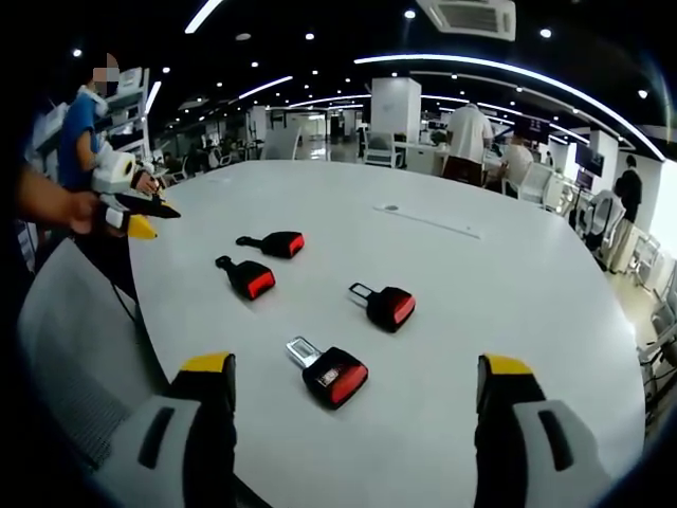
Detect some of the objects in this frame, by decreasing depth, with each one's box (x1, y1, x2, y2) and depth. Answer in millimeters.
- white chair: [208, 147, 232, 169]; 4294 mm
- white chair: [364, 131, 403, 168]; 2852 mm
- white chair: [261, 126, 300, 160]; 1587 mm
- black seat belt buckle: [236, 232, 305, 259]; 375 mm
- black seat belt buckle: [215, 256, 276, 301]; 290 mm
- black seat belt buckle: [349, 283, 416, 332]; 250 mm
- black seat belt buckle: [287, 337, 368, 410]; 177 mm

